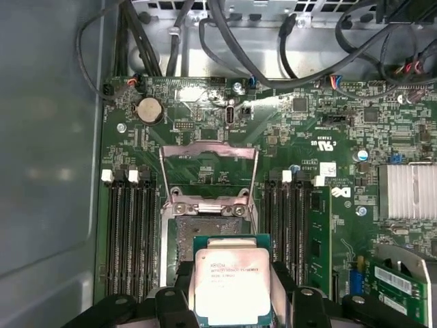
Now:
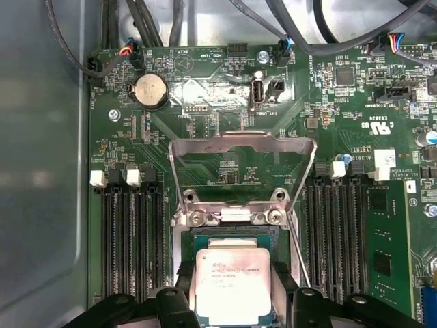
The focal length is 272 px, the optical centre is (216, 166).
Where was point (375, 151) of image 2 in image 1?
[321, 163]
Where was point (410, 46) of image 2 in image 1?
[351, 83]
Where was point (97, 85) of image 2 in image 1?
[109, 104]
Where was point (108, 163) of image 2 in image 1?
[115, 164]
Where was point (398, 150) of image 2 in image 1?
[338, 163]
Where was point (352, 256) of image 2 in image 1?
[297, 243]
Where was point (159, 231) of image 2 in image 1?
[151, 217]
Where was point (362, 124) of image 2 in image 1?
[312, 142]
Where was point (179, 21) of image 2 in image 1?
[175, 54]
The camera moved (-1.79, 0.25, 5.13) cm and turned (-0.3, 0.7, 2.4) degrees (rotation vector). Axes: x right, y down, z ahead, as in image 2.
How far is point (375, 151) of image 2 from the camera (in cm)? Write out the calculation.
Match in image 1: (321, 163)
Lens distortion: small
Without the rotation = (321, 163) rotated by (0.3, -0.7, -2.4) degrees = (317, 157)
Parallax in x = 317 − 375 = -58 px
Pixels from centre = 317 − 216 = 101 px
Depth = (focal length × move right − pixels from centre × move ahead) / parallax = (272 × (-1.79) − 101 × 5.13) / (-58) = (-486.88 − 518.13) / (-58) = -1005.01 / (-58) = 17.3 cm
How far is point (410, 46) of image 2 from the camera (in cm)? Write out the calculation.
Match in image 1: (351, 83)
Lens distortion: small
Without the rotation = (351, 83) rotated by (0.3, -0.7, -2.4) degrees = (344, 76)
Parallax in x = 344 − 410 = -66 px
Pixels from centre = 344 − 216 = 128 px
Depth = (focal length × move right − pixels from centre × move ahead) / parallax = (272 × (-1.79) − 128 × 5.13) / (-66) = (-486.88 − 656.64) / (-66) = -1143.52 / (-66) = 17.3 cm
